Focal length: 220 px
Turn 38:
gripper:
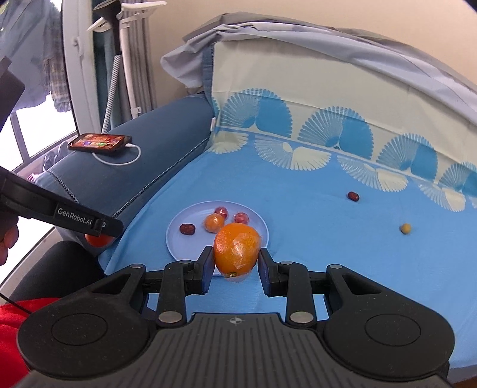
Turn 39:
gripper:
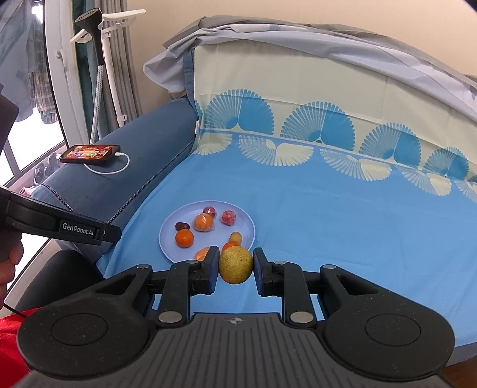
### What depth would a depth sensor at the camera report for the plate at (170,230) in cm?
47.5

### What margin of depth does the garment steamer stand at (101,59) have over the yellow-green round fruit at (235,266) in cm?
52.8

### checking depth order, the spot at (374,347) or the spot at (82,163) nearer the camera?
spot at (374,347)

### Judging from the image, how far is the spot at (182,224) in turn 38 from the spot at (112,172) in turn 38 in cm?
18.6

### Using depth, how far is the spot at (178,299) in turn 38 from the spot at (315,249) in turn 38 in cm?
40.2

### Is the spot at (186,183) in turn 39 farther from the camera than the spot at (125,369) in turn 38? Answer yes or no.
yes

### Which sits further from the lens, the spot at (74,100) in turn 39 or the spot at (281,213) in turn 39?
spot at (74,100) in turn 39

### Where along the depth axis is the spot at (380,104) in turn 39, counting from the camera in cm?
62.0

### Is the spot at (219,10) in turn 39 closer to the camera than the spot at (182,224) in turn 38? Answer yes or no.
no

